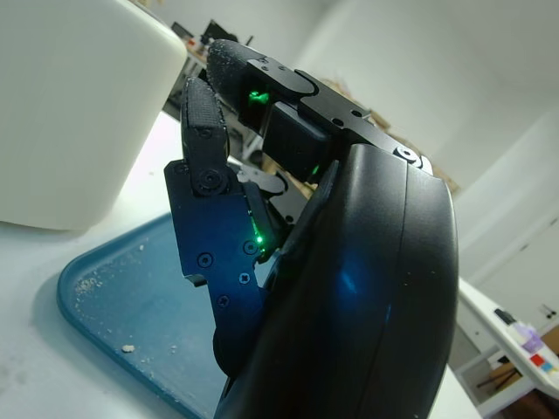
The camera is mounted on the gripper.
> Which is closer to where the photo was taken from, pixel x=31, y=117 or pixel x=241, y=303?
pixel x=241, y=303
> Is pixel x=175, y=301 in excess of 10 centimetres from the lens?
yep
> Q: distance between pixel x=47, y=330 and pixel x=175, y=301? [cm] Round it. Don't use digits.
seven centimetres
> What depth would a depth sensor at the camera report for pixel x=205, y=271? [cm] Round it. Don't use digits.
seven centimetres
> Is the gap between the camera and pixel x=226, y=261 smaller than 10 centimetres?
yep
> depth of pixel x=65, y=211
[cm] Round it. Don't use digits.
sixteen centimetres
> Estimate depth: pixel x=47, y=330. [cm] Round it. Don't use digits.
twelve centimetres
> How distant is pixel x=31, y=117 from pixel x=241, y=303? [cm] Round it. Don't use digits.
fourteen centimetres
